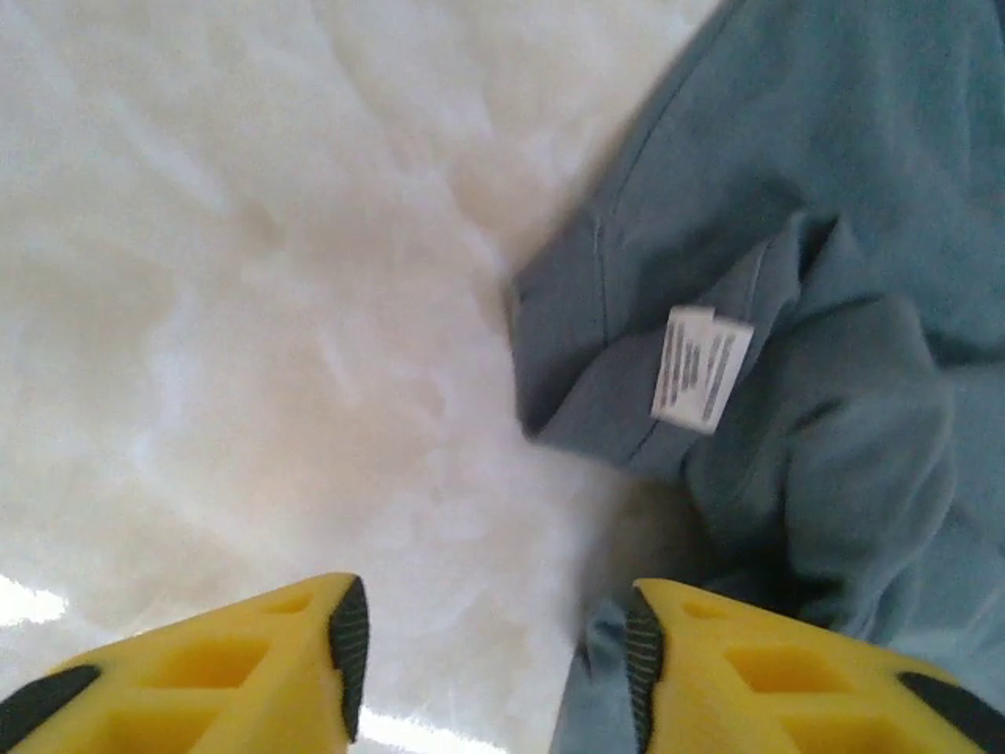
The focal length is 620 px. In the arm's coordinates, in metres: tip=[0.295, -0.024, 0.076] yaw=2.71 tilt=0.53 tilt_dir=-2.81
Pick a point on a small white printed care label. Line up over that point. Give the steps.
Small white printed care label: pixel (707, 346)
Where the gripper would land: (394, 498)
Error right in the picture ≈ 0.070 m
Error up in the picture ≈ 0.038 m
Picture right, in the arm's axes = (cos(yaw), sin(yaw)) = (cos(2.71), sin(2.71)) = (-0.908, 0.418)
Picture up, in the arm's axes = (-sin(yaw), cos(yaw)) = (-0.418, -0.908)
Move = error right * picture right + error up * picture up = 0.070 * (-0.908, 0.418) + 0.038 * (-0.418, -0.908) = (-0.079, -0.005) m
Goal = tip + move = (0.295, -0.024) + (-0.079, -0.005) = (0.216, -0.029) m
Length of the move = sqrt((-0.079)^2 + (-0.005)^2) = 0.079 m
Lined up already (within 0.02 m)? 0.079 >= 0.02, so no
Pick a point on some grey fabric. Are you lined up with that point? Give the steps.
Grey fabric: pixel (804, 184)
Where the gripper would land: (394, 498)
Error right in the picture ≈ 0.125 m
Error up in the picture ≈ 0.085 m
Picture right, in the arm's axes = (cos(yaw), sin(yaw)) = (cos(2.71), sin(2.71)) = (-0.908, 0.418)
Picture up, in the arm's axes = (-sin(yaw), cos(yaw)) = (-0.418, -0.908)
Move = error right * picture right + error up * picture up = 0.125 * (-0.908, 0.418) + 0.085 * (-0.418, -0.908) = (-0.149, -0.025) m
Goal = tip + move = (0.295, -0.024) + (-0.149, -0.025) = (0.146, -0.049) m
Length of the move = sqrt((-0.149)^2 + (-0.025)^2) = 0.151 m
Lined up (within 0.02 m)? 0.151 >= 0.02, so no
